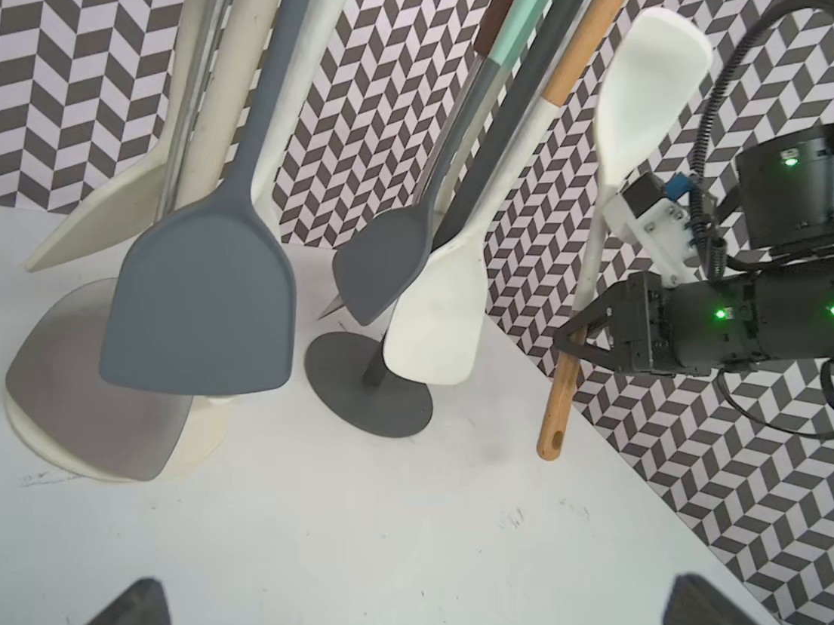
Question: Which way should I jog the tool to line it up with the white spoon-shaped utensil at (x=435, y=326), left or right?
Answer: Right.

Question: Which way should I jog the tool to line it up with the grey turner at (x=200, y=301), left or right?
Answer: Left.

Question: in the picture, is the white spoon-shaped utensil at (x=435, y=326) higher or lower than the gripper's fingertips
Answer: Higher.

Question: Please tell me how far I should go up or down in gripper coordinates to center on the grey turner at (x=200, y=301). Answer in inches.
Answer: Down 1.2 in.

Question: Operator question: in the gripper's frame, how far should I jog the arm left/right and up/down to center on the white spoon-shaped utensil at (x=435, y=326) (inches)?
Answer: Right 1.6 in, down 5.1 in.

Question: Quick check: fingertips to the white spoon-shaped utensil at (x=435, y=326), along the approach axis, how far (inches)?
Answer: Roughly 12.5 in.

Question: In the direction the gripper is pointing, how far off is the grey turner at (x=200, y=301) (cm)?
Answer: Roughly 16.8 cm.

